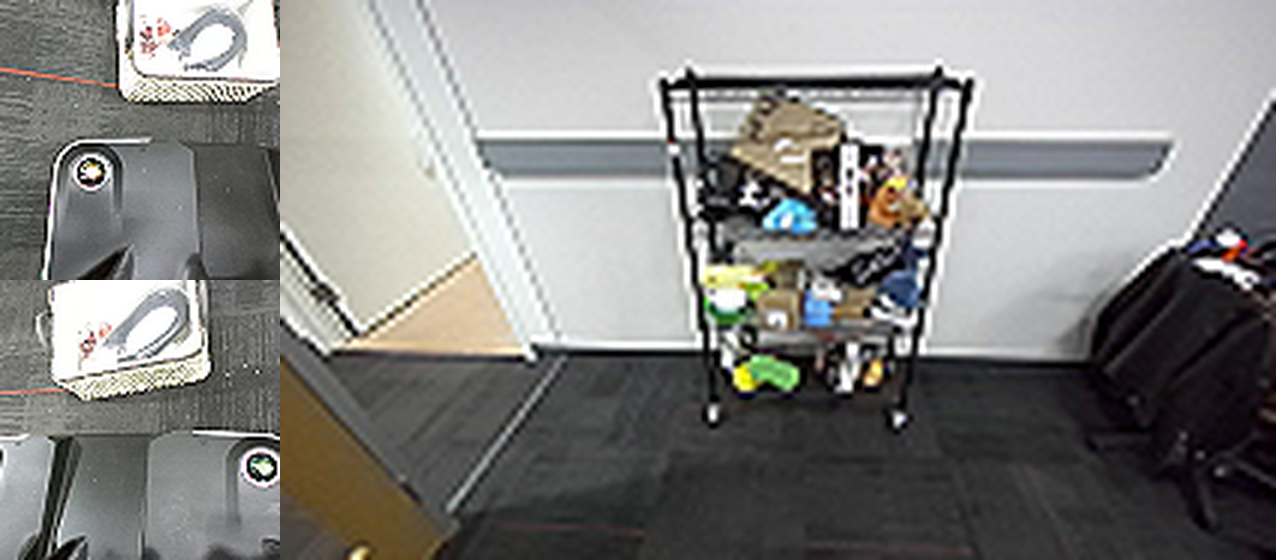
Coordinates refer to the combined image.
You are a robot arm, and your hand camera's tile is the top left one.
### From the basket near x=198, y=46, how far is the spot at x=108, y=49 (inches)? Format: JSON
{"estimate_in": 9.7}

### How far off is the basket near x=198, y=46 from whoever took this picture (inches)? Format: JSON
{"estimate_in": 28.7}

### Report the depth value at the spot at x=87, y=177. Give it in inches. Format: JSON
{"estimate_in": 16.5}

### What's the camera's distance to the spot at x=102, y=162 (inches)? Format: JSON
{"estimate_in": 16.7}

